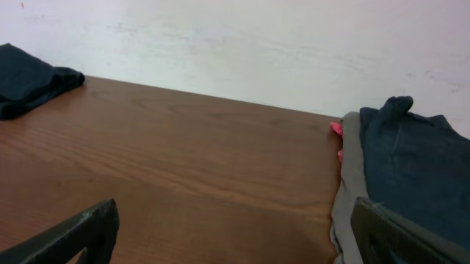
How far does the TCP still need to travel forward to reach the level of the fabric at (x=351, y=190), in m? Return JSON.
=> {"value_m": 0.190}
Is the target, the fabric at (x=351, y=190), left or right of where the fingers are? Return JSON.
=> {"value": "right"}
